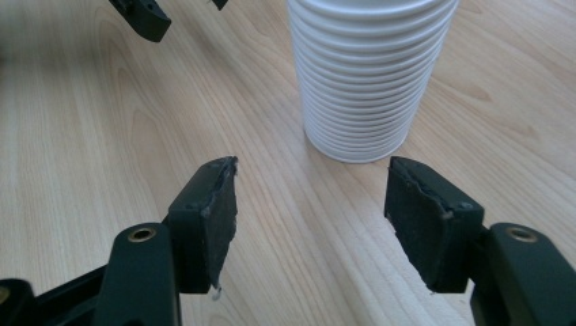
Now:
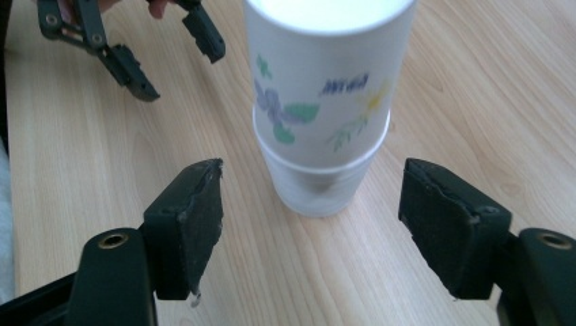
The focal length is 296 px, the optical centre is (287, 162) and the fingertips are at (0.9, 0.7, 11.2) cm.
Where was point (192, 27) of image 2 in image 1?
out of view
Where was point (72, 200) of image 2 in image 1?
[61, 193]
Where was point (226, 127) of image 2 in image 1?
[238, 86]
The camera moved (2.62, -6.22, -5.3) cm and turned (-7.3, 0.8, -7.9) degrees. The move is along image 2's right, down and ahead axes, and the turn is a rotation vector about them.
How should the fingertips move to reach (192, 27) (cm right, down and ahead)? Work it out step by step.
Same point in image 1: out of view, so can't triangulate
Depth by eye ≈ 23.4 cm
Right of the camera = (x - centre x) * depth / focal length = (192 - 287) * 23.4 / 296 = -7.5 cm
Down from the camera = (y - centre y) * depth / focal length = (27 - 162) * 23.4 / 296 = -10.7 cm
Offset = (right, down, depth) - fingertips = (-7.5, -10.7, 23.4) - (0.9, 0.7, 11.2) = (-8.4, -11.4, 12.2) cm
Between the fingers? no
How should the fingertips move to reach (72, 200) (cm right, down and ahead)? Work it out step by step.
Same point in image 1: (61, 193)
Lens distortion: small
With the camera's turn undone = (61, 193) rotated by (7.3, -0.8, 7.9) degrees = (55, 123)
Shift in y = 123 - 200 = -77 px
Pixels from centre = 123 - 162 = -39 px
Depth = (focal length * move down - pixels from centre * move ahead) / shift = (296 * (-6.22) - (-39) * (-5.3)) / (-77) = (-1841.12 - 206.7) / (-77) = -2047.82 / (-77) = 26.6 cm
Right of the camera ≈ -19.5 cm
Down from the camera ≈ 3.4 cm
Offset = (right, down, depth) - fingertips = (-19.5, 3.4, 26.6) - (0.9, 0.7, 11.2) = (-20.4, 2.7, 15.4) cm
Between the fingers? no
